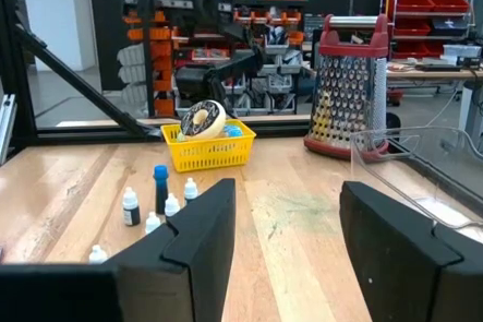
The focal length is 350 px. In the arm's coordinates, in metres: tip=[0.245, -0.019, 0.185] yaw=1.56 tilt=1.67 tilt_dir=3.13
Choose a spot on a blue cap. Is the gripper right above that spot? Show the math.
Blue cap: pixel (159, 169)
Where the gripper would land: below the picture
Error right in the picture ≈ -0.129 m
Error up in the picture ≈ 0.328 m
Picture right, in the arm's axes = (cos(yaw), sin(yaw)) = (cos(1.56), sin(1.56)) = (0.011, 1.000)
Picture up, in the arm's axes = (-sin(yaw), cos(yaw)) = (-1.000, 0.011)
Move = error right × picture right + error up × picture up = -0.129 × (0.011, 1.000) + 0.328 × (-1.000, 0.011) = (-0.329, -0.125) m
New position = tip + move = (0.245, -0.019) + (-0.329, -0.125) = (-0.084, -0.144) m
Distance to move = √((-0.329)² + (-0.125)²) = 0.352 m
Lined up (within 0.02 m)? 0.352 ≥ 0.02, so no
